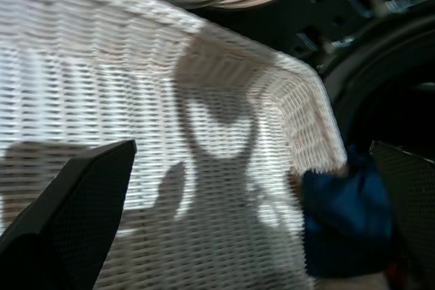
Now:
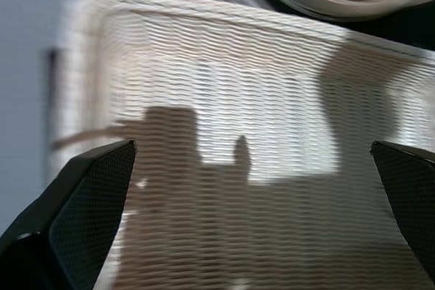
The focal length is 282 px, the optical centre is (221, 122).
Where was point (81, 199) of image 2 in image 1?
on the gripper
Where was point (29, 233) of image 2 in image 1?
on the gripper
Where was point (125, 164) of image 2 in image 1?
on the gripper
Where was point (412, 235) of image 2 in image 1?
on the gripper
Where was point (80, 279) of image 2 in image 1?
on the gripper
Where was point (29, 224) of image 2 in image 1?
on the gripper
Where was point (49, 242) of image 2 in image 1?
on the gripper
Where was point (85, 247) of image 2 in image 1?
on the gripper
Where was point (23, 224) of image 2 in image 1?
on the gripper
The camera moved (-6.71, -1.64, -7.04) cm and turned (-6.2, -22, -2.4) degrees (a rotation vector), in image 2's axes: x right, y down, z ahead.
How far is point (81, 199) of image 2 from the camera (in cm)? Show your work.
Match in image 1: it moves with the camera, so can't triangulate
Depth ~ 7.5 cm
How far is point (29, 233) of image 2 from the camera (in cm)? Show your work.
Match in image 1: it moves with the camera, so can't triangulate
Depth ~ 6.0 cm
